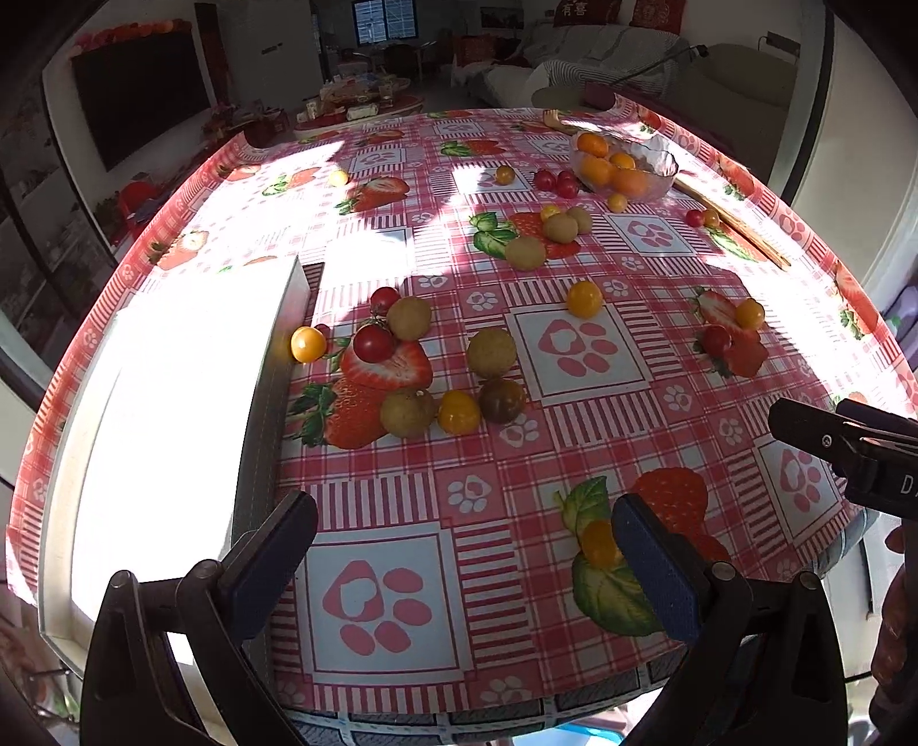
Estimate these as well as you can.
- Mirror this picture across its vertical midline: is the yellow tomato at (308,345) now right or left of centre? Format: JSON
- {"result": "right"}
- If someone who confuses left with right were asked to point at the object on the right here, which would they point at, the dark brownish tomato at (502,401) or the yellow tomato at (308,345)? Format: JSON
- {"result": "the yellow tomato"}
